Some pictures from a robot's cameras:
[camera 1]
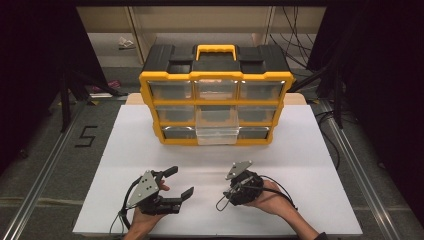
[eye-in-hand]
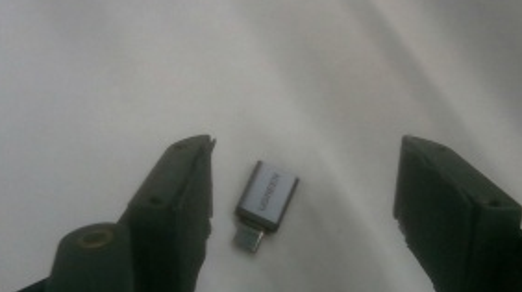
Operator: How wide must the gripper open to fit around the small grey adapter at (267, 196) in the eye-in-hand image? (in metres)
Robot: 0.013
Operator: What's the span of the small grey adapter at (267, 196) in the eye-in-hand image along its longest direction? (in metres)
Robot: 0.027
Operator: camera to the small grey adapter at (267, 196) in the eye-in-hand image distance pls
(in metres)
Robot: 0.126
